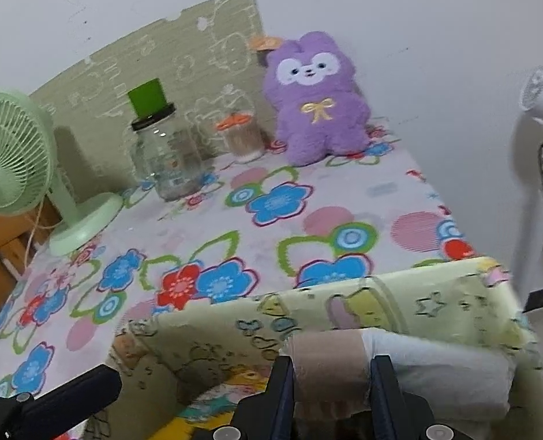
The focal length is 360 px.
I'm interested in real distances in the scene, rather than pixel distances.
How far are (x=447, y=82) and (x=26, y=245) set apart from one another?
998 mm

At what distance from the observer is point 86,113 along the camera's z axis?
24.19 inches

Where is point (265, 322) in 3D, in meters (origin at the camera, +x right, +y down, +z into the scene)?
(-0.003, 0.048, 0.162)

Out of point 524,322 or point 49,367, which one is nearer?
point 524,322

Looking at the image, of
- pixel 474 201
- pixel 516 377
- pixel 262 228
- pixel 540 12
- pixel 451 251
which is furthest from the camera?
pixel 474 201

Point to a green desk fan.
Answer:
[3, 154]

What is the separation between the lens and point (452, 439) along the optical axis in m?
0.062

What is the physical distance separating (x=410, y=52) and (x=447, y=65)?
74mm

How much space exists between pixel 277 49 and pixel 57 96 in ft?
1.437

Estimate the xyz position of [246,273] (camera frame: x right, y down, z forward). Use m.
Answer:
(-0.024, 0.051, 0.343)

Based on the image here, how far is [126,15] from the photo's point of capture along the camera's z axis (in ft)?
1.698

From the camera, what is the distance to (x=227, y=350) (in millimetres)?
173

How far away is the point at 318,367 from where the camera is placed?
0.109 m

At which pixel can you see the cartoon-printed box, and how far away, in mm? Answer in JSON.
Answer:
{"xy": [392, 304], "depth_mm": 149}

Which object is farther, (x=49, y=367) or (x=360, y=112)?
(x=360, y=112)

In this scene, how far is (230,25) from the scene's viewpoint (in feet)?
1.758

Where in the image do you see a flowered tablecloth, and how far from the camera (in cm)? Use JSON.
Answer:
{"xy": [219, 241], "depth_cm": 40.7}

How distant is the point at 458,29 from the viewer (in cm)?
50.4

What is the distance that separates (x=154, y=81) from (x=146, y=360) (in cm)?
41.8

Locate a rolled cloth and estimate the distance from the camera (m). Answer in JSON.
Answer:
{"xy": [332, 373], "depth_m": 0.108}

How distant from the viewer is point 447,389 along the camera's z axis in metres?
0.108
